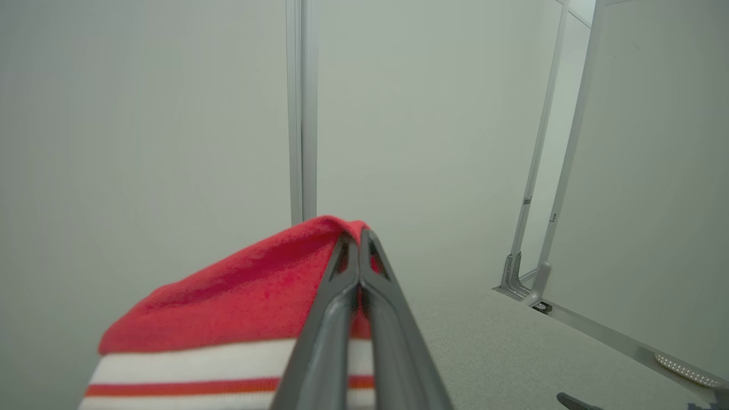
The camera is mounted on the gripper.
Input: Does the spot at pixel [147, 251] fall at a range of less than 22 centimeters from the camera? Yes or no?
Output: No.
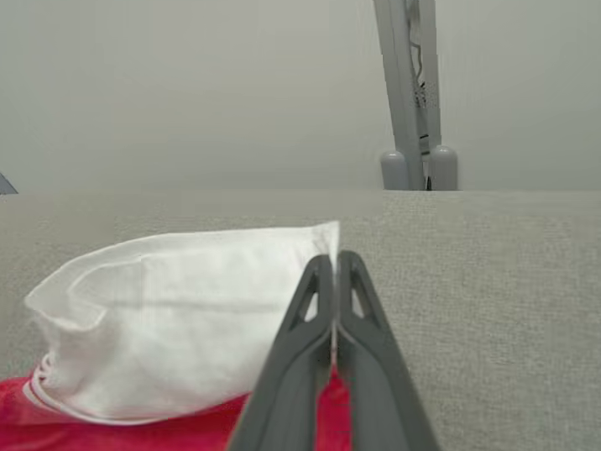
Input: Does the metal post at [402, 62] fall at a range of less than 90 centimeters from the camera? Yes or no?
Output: Yes.
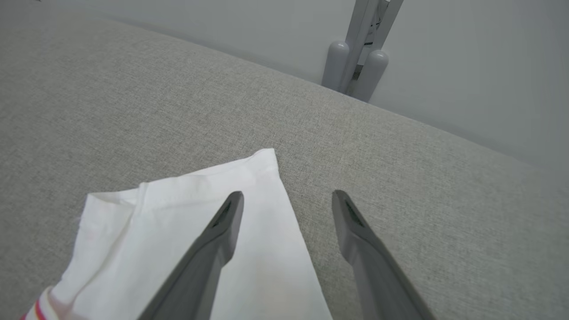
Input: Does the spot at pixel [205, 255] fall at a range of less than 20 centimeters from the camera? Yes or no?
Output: Yes.
